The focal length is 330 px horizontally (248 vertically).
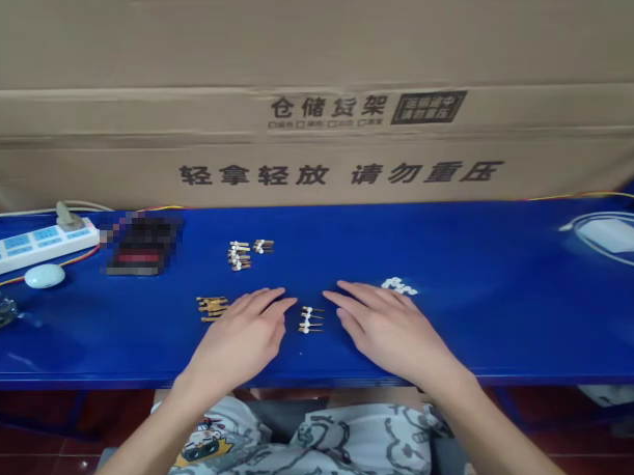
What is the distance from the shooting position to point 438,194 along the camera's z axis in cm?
64.2

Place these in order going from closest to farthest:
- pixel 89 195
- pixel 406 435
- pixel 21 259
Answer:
pixel 21 259 < pixel 406 435 < pixel 89 195

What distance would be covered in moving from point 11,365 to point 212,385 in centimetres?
28.7

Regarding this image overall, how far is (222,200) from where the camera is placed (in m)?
0.57

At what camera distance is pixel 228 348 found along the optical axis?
289 millimetres

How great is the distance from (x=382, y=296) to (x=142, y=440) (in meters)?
0.31

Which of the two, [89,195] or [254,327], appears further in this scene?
[89,195]

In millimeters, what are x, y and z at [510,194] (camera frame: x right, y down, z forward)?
(318, -88, 668)

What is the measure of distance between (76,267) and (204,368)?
0.30 m

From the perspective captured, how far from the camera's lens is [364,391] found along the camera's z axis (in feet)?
1.74

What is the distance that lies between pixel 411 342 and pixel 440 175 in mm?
388

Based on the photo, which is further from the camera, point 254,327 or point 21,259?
point 21,259

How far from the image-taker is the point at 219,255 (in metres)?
0.49

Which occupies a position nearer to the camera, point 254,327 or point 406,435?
point 254,327

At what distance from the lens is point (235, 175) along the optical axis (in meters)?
0.53

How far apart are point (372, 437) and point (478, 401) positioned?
256 mm

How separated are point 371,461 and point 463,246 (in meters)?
0.47

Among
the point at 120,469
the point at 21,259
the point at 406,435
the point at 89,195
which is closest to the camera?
the point at 120,469

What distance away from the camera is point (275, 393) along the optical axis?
0.82m

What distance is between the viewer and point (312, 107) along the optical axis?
453mm

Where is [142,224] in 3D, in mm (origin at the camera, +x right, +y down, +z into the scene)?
(-292, -32, 517)

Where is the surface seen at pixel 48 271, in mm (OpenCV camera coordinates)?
(-373, 56, 392)

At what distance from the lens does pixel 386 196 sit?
0.62 metres
